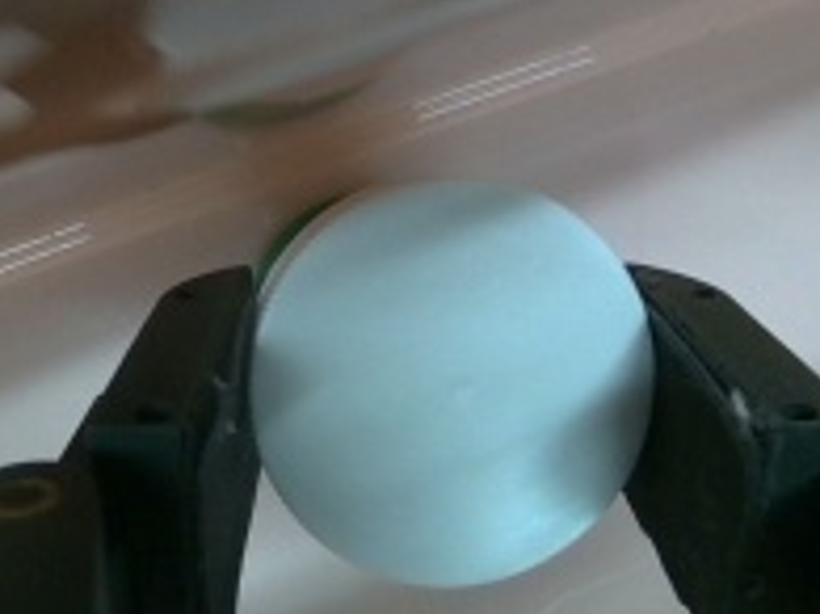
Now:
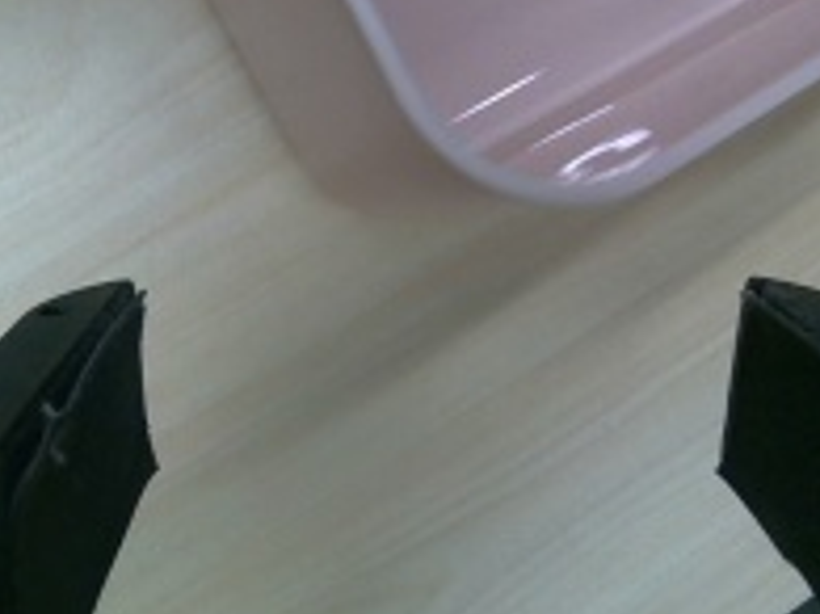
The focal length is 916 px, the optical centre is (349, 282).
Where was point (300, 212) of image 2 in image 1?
out of view
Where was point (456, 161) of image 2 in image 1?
moved
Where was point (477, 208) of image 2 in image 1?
out of view
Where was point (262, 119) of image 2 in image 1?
out of view
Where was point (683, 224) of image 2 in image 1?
out of view
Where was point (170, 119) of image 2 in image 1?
out of view
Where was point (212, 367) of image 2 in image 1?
out of view
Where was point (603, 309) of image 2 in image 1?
out of view
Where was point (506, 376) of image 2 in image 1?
out of view
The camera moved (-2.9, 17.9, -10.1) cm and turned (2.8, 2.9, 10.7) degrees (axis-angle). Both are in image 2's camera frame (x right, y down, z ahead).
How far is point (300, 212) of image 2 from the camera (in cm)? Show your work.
Same point in image 1: out of view, so can't triangulate
Depth ≈ 24.1 cm
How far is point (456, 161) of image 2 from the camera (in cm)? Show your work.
Same point in image 1: it moved, so can't triangulate
Depth ≈ 11.8 cm
